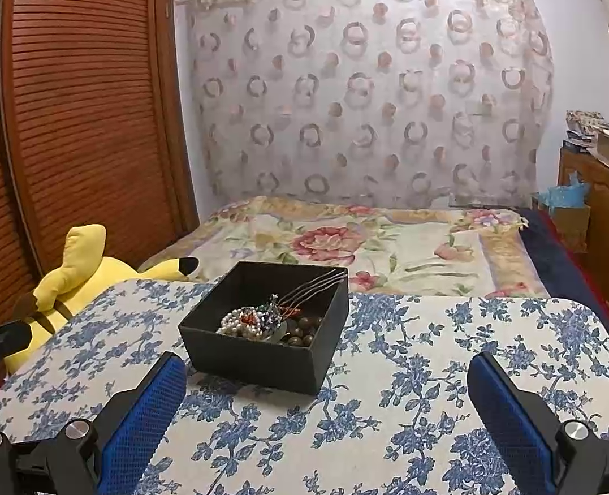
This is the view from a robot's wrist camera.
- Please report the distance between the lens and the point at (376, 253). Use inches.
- It's 44.8 inches away.
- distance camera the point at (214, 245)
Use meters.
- 1.209 meters or so.
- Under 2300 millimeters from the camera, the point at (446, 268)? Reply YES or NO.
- YES
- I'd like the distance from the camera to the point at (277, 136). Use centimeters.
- That's 216.8 centimeters.
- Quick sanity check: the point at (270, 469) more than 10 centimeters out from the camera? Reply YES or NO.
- YES
